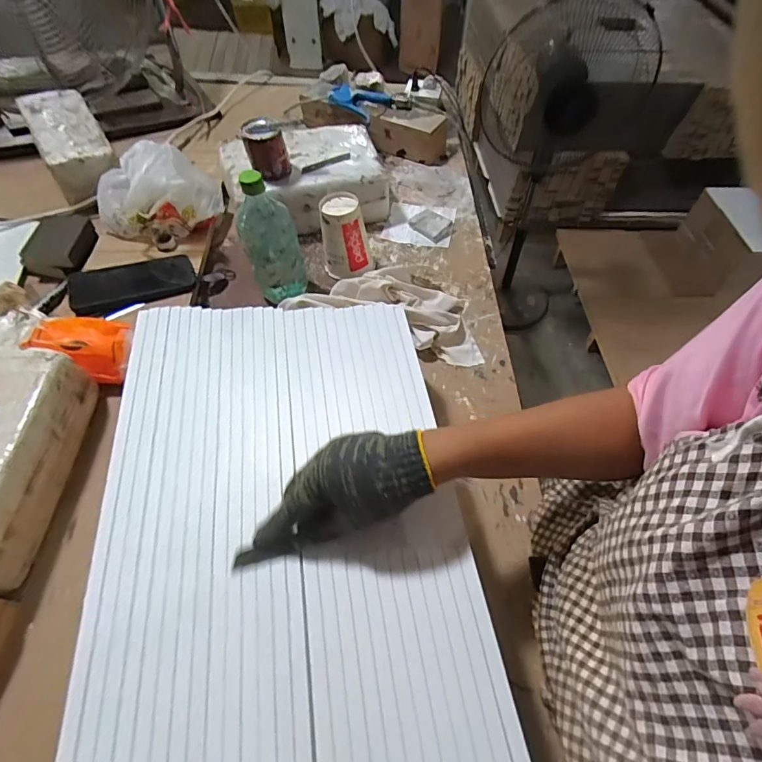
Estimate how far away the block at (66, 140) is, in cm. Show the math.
Opposite edges: (34, 94), (92, 196)
True size: about 22.3 cm
Apparent size = sqrt((92 - 34)^2 + (196 - 94)^2) = 117 px
Focal length: about 450 px
Depth = focal length * true size / apparent size = 450 * 22.3 / 117 = 85.8 cm
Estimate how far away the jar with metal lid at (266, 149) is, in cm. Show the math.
Opposite edges: (257, 118), (275, 181)
True size: about 11.1 cm
Apparent size = sqrt((275 - 257)^2 + (181 - 118)^2) = 66 px
Depth = focal length * true size / apparent size = 450 * 11.1 / 66 = 75.7 cm
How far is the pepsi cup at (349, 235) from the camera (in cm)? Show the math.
Opposite edges: (334, 192), (353, 277)
True size: about 14.4 cm
Apparent size = sqrt((353 - 334)^2 + (277 - 192)^2) = 87 px
Depth = focal length * true size / apparent size = 450 * 14.4 / 87 = 74.5 cm
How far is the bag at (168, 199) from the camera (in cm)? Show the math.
Opposite edges: (96, 195), (224, 196)
True size: about 21.7 cm
Apparent size = sqrt((224 - 96)^2 + (196 - 195)^2) = 128 px
Depth = focal length * true size / apparent size = 450 * 21.7 / 128 = 76.3 cm
